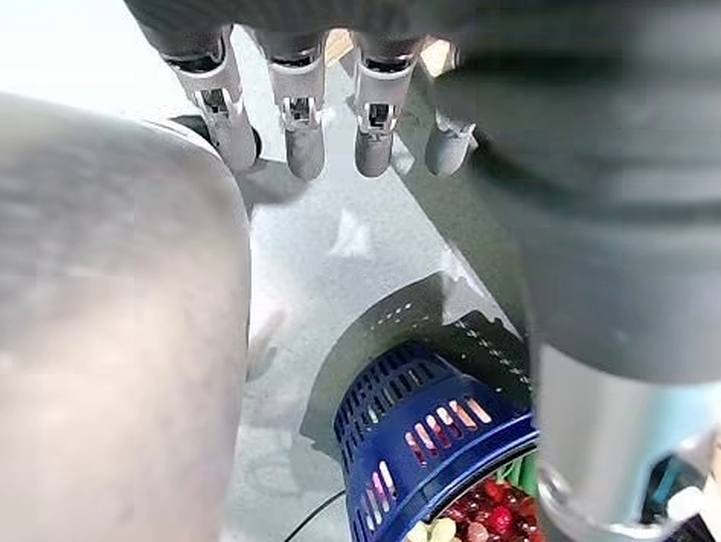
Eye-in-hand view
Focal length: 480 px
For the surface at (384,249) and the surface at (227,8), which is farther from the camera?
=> surface at (384,249)
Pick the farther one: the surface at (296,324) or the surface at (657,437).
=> surface at (296,324)
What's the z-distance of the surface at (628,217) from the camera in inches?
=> 2.3
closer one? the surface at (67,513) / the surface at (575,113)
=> surface at (575,113)
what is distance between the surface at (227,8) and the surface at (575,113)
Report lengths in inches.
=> 2.5
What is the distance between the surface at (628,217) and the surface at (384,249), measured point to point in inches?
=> 25.6
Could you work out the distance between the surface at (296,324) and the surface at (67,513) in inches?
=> 24.7
